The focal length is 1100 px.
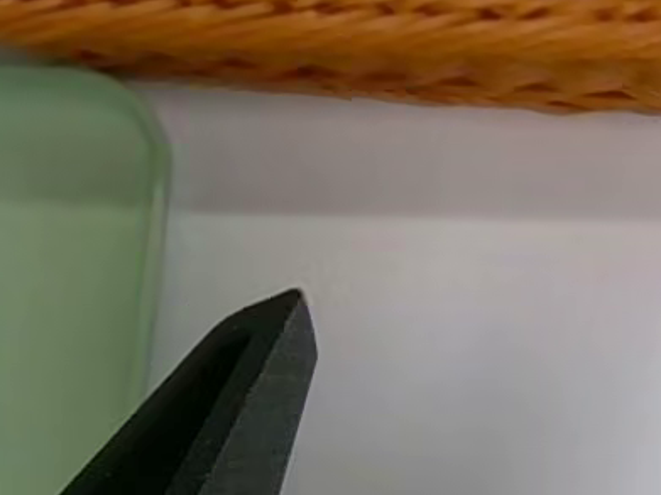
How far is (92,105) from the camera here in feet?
1.30

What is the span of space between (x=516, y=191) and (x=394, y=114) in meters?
0.05

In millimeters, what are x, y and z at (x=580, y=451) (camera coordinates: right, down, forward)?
(76, 63, 331)

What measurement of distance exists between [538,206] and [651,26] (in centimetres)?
10.1

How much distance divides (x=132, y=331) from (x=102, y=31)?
9.7 centimetres

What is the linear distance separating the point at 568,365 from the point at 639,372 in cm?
2.3

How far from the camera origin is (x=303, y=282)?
1.207ft

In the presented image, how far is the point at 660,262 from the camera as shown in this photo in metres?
0.36

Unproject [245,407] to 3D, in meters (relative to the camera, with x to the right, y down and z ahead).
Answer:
(-0.008, 0.016, 0.112)

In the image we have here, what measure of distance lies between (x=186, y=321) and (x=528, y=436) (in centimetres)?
11.2

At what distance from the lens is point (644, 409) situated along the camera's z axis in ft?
1.10

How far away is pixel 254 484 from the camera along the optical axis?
115mm

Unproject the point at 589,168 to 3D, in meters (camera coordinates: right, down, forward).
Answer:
(0.089, -0.028, 0.378)

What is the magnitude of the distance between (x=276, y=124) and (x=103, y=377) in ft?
0.34

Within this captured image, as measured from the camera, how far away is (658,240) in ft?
1.19

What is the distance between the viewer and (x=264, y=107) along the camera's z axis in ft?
1.32

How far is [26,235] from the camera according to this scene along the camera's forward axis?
0.38 meters

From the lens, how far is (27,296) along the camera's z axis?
373 mm
